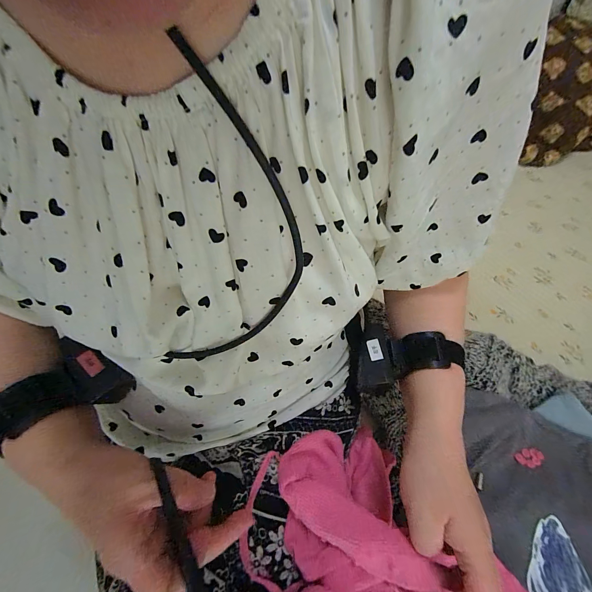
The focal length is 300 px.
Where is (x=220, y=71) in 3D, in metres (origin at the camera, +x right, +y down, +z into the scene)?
(-0.035, -0.104, 0.140)

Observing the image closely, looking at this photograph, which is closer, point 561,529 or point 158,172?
point 158,172

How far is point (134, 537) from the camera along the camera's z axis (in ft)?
0.65

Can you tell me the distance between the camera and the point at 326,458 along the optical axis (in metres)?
0.29

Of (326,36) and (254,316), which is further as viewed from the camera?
(254,316)

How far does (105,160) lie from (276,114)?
9.2cm

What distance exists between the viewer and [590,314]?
571 millimetres

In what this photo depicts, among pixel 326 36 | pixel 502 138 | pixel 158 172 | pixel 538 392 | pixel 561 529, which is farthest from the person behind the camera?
pixel 538 392

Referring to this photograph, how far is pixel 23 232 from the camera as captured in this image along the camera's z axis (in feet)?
0.63

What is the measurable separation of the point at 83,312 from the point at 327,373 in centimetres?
23.2

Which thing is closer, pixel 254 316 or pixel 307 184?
pixel 307 184

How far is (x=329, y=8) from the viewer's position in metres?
0.13

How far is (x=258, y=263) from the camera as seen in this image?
0.616 feet

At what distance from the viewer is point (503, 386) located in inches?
16.74

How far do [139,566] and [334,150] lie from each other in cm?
27.7

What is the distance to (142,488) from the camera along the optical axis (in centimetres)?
20.9

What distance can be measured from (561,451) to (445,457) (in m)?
0.28

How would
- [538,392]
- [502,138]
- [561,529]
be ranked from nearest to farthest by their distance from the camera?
1. [502,138]
2. [561,529]
3. [538,392]

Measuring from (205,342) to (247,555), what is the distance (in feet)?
0.62

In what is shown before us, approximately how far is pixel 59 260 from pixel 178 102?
121 millimetres

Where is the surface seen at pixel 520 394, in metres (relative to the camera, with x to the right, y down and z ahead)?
(0.319, 0.140, 0.429)

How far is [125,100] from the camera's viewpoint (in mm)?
147

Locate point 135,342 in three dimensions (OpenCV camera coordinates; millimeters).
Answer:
(-113, 33, 213)
